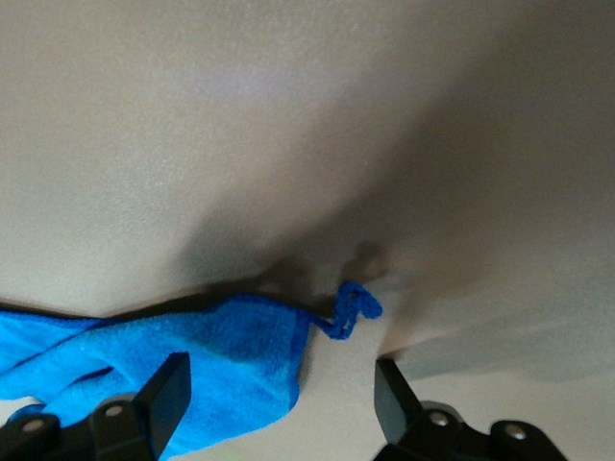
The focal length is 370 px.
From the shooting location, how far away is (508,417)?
6.19 inches

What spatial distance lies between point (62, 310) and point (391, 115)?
0.650 feet

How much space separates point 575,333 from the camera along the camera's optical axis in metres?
0.113

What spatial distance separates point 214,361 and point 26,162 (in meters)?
0.103

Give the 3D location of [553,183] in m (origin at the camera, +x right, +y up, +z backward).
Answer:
(0.056, 0.011, -0.085)

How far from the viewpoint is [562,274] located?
10.0 centimetres

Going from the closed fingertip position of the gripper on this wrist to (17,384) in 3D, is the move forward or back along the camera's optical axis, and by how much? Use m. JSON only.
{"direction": "forward", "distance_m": 0.093}

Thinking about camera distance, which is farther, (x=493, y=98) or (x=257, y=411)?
(x=257, y=411)

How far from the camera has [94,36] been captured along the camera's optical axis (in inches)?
3.41

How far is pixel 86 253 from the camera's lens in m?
0.151

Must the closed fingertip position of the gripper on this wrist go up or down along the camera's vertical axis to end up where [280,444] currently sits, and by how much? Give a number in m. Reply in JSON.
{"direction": "down", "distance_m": 0.082}

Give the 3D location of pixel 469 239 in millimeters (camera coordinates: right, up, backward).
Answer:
(43, -2, -101)

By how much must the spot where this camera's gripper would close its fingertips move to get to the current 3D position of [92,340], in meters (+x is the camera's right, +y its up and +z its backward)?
(-0.095, 0.007, -0.015)

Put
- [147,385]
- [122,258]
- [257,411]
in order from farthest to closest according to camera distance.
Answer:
[257,411]
[122,258]
[147,385]

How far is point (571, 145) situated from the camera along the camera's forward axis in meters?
0.078

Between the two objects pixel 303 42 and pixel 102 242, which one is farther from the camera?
pixel 102 242

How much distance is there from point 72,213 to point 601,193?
16.1 cm

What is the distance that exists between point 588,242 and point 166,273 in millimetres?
137

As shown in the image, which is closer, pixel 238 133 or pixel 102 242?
pixel 238 133

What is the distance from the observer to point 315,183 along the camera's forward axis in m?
0.099

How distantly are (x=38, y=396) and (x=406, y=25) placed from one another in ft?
1.150

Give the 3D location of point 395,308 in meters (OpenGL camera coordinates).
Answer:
(0.029, -0.026, -0.127)

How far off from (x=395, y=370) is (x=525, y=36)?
0.111 m

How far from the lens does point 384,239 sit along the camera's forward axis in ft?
0.355

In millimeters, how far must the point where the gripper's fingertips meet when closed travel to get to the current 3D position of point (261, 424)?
52

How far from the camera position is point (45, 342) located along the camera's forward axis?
8.60 inches

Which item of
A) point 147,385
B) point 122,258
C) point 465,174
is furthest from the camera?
point 122,258
